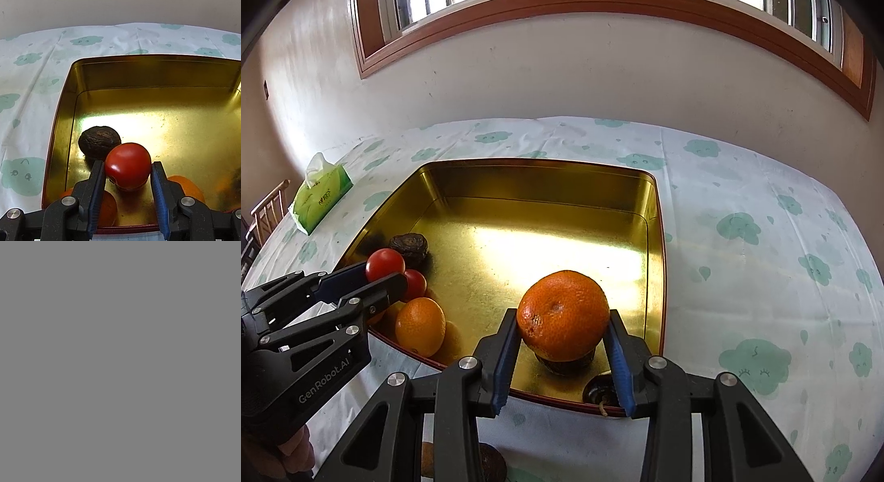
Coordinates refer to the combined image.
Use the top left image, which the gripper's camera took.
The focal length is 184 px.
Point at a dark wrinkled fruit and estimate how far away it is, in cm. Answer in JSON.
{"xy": [99, 141], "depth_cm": 14.9}
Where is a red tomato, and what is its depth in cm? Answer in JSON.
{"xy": [127, 166], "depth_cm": 10.8}
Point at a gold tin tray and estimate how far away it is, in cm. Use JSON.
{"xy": [155, 101], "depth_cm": 22.5}
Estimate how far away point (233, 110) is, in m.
0.217
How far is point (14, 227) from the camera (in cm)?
5.2
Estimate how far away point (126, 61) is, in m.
0.209
